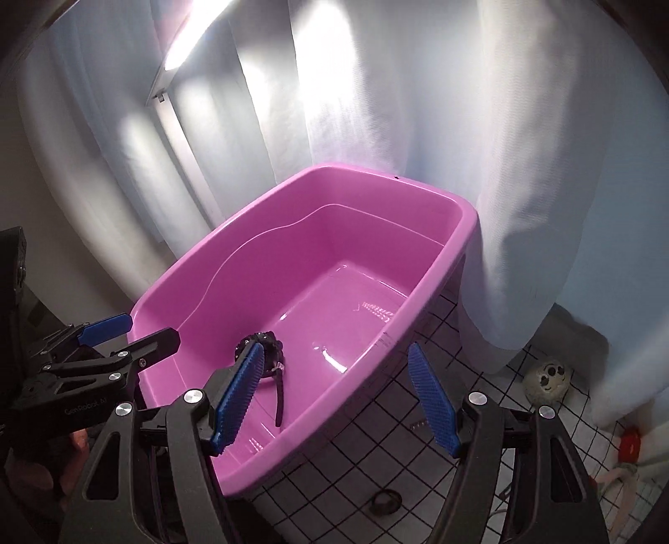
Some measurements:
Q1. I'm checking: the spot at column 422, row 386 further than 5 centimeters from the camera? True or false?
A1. True

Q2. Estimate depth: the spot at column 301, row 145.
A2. Approx. 39.7 centimeters

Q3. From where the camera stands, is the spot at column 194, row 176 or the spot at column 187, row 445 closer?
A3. The spot at column 187, row 445

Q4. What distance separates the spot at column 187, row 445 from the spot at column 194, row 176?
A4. Approx. 46.6 centimeters

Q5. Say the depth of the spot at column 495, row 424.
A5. Approx. 6.0 centimeters

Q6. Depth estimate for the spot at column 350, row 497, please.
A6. Approx. 23.7 centimeters

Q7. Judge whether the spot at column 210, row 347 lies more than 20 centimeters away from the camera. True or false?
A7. True

